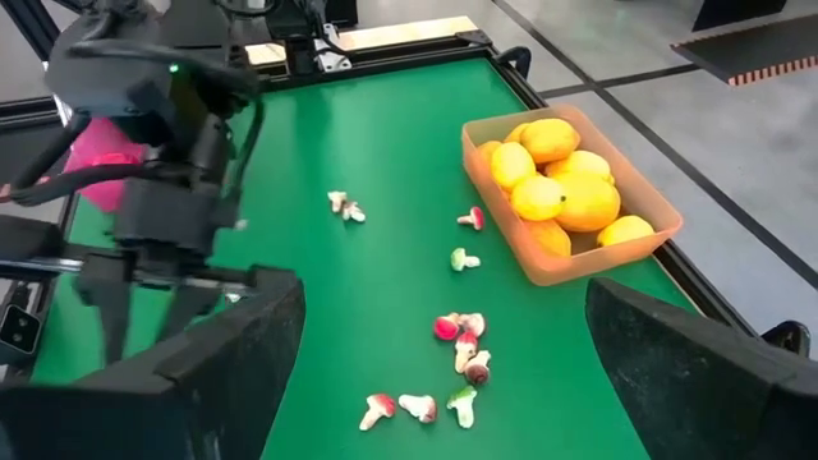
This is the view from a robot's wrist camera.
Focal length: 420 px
How wide is the yellow oval fruit @ <538, 197>, for grasping purposes? 59 mm
what is distance of the yellow oval fruit @ <538, 197> to the camera 476 mm
